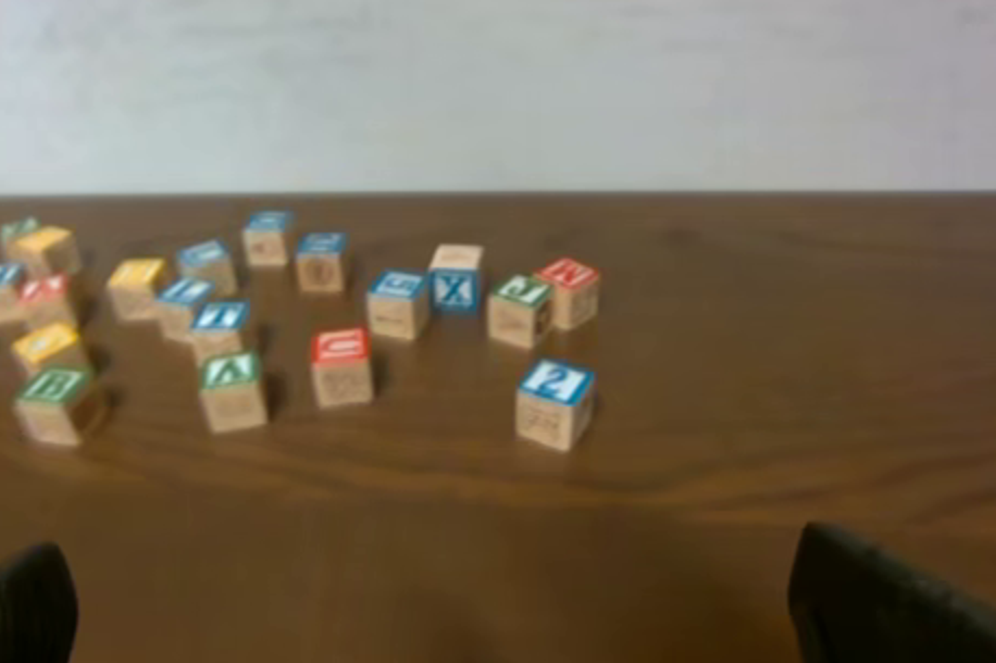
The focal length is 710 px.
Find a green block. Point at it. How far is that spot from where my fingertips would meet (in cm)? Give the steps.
Where the fingertips would meet: pixel (415, 601), depth ≈ 9.5 cm
Green block: pixel (229, 370), depth ≈ 37.2 cm
Forward = object depth − fingertip depth = 37.2 − 9.5 = 27.7 cm
Right of the fingertips ≈ -9.9 cm
Down from the fingertips ≈ -2.0 cm
Total distance = √(forward² + right² + down²) = √(27.7² + (-9.9)² + (-2.0)²) = 29.5 cm
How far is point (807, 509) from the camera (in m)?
0.309
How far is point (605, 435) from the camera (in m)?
0.356
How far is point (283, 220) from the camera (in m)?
0.519
